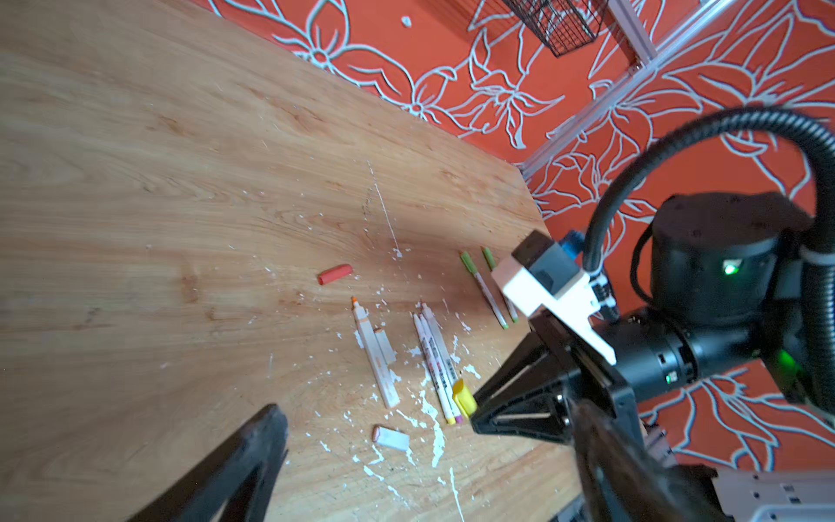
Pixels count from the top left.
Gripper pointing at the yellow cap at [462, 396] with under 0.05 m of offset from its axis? no
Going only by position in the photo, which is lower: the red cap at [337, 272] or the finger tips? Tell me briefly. The finger tips are lower in the photo.
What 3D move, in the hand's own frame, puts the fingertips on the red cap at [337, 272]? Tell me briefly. Move 0.098 m left, 0.088 m down and 0.238 m forward.
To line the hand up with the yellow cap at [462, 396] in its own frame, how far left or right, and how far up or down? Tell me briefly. Shift 0.031 m right and 0.104 m down.
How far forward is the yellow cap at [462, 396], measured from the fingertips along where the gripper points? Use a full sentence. The approach-axis offset between the TCP and the yellow cap at [462, 396] is 0.091 m.
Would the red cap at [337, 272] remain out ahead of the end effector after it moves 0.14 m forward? yes
